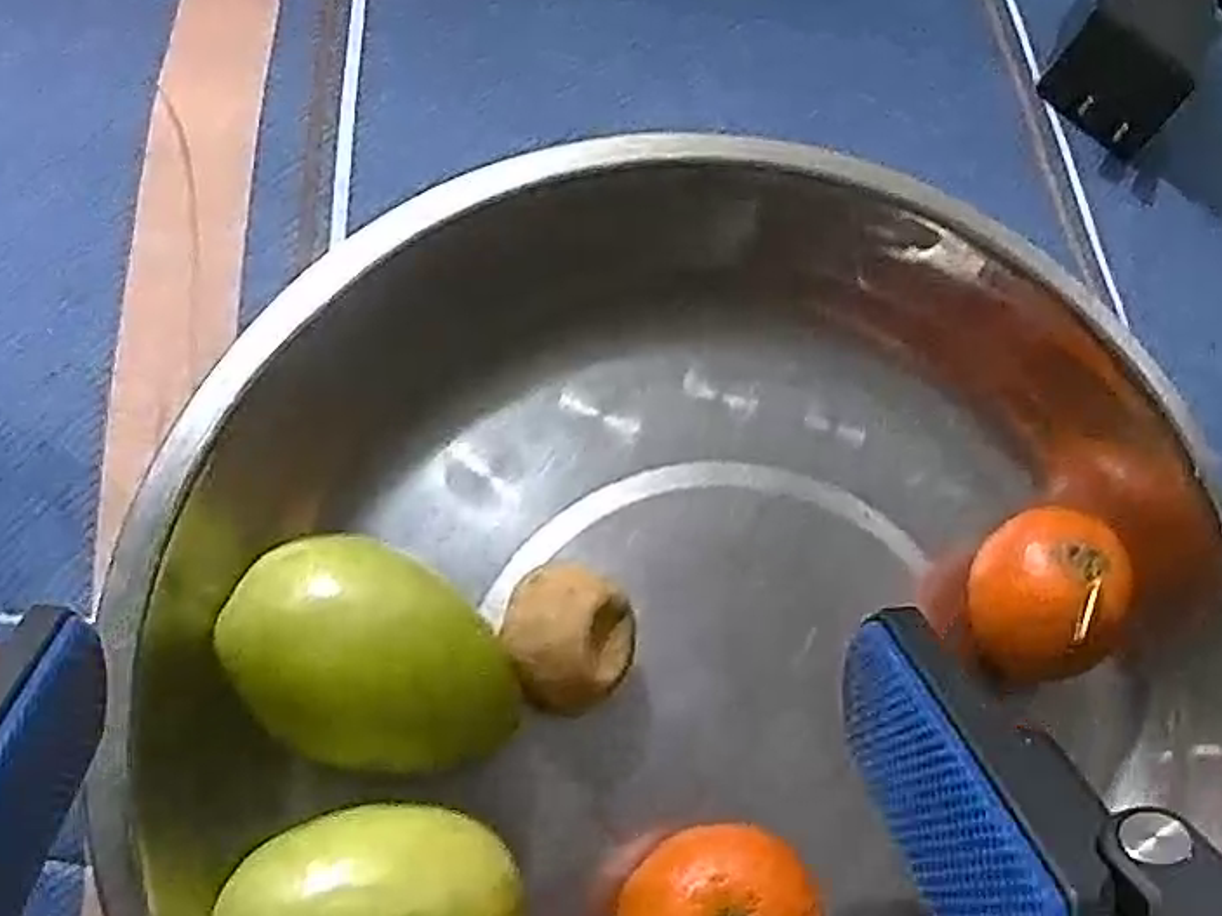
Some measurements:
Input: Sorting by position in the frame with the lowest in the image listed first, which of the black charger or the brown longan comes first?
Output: the brown longan
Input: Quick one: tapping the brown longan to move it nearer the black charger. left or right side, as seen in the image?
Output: left
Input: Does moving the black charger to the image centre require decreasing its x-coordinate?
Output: yes
